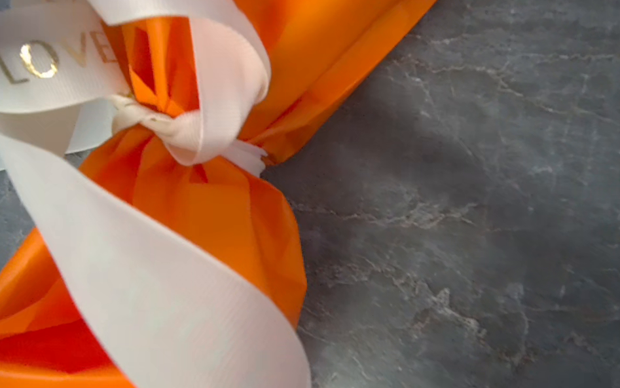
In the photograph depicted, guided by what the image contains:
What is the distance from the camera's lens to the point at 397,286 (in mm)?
170

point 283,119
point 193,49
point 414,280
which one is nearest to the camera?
point 193,49

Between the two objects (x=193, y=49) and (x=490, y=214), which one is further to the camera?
(x=490, y=214)

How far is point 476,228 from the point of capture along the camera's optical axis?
0.165 meters

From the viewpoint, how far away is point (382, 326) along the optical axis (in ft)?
0.557

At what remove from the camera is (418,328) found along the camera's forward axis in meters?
0.166

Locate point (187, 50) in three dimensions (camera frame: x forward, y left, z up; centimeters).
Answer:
(12.3, 3.3, 3.6)

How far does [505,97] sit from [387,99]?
43 mm

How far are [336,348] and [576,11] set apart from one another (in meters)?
0.146

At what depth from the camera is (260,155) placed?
150 millimetres

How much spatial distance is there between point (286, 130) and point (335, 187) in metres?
0.039

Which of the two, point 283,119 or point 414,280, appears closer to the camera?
point 283,119

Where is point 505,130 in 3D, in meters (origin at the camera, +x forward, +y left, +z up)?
(0.166, -0.072, 0.021)

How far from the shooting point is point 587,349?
0.151 m

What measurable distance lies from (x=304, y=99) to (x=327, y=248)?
0.060 m

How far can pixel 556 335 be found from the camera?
154 mm

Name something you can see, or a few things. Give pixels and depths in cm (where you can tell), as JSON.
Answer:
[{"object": "loose-looking knot", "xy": [171, 124], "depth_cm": 12.7}, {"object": "ribbon", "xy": [171, 310]}]

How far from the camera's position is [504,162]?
0.165 m
